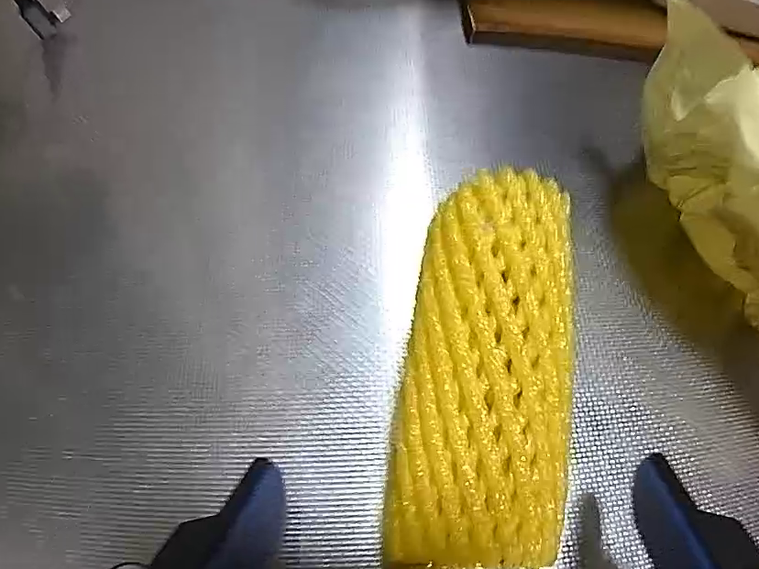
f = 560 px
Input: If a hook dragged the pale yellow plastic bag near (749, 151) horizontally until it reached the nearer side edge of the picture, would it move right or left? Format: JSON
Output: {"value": "right"}
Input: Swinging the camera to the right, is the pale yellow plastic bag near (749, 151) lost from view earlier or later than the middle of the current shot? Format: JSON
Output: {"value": "later"}
